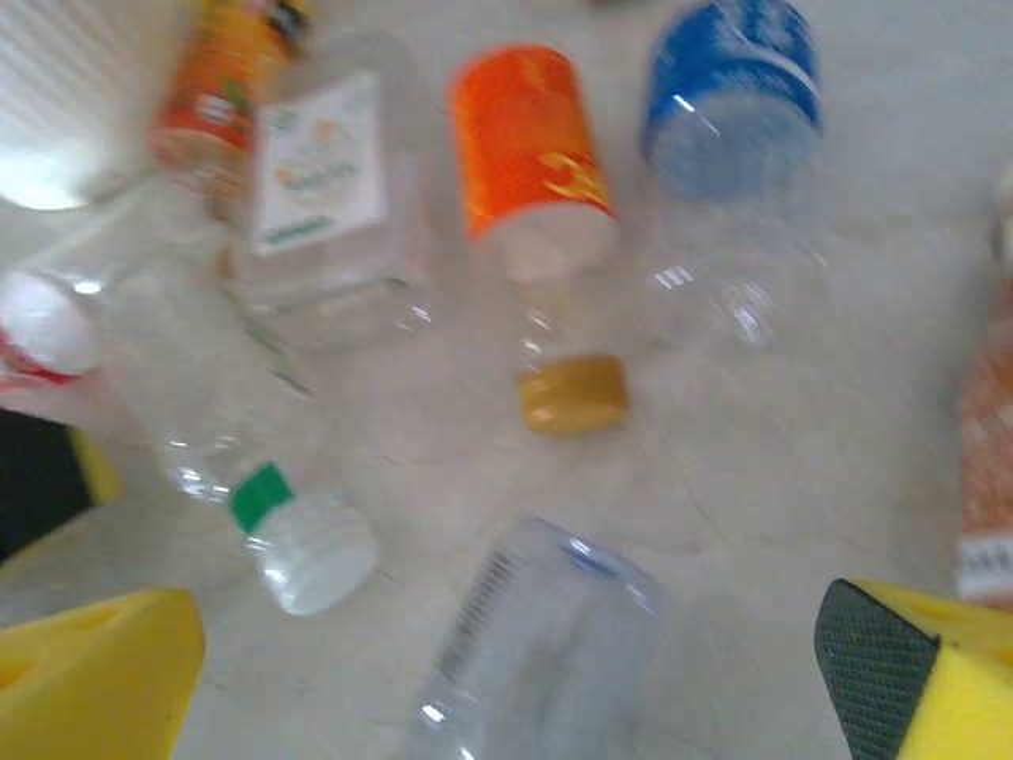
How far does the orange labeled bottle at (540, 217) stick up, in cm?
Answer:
6.4
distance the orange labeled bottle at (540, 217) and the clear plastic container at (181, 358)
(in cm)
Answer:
16.2
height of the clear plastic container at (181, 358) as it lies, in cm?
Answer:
4.8
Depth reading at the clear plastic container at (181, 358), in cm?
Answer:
26.2
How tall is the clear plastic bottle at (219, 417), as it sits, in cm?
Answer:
4.7
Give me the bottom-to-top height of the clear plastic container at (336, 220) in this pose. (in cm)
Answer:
5.2
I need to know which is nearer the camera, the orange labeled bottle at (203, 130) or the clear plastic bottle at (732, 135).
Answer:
clear plastic bottle
